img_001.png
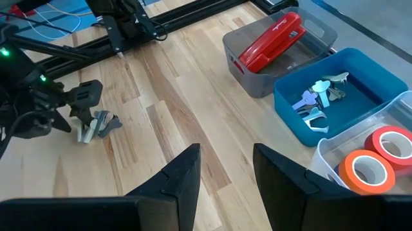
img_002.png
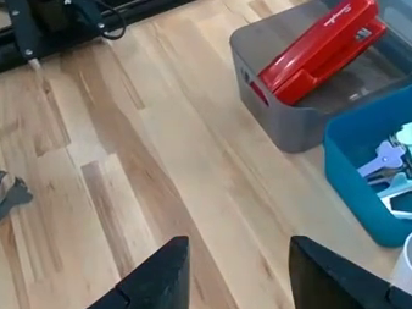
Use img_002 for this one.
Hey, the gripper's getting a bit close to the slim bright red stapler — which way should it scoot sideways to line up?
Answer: Right
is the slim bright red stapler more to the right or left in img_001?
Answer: Right
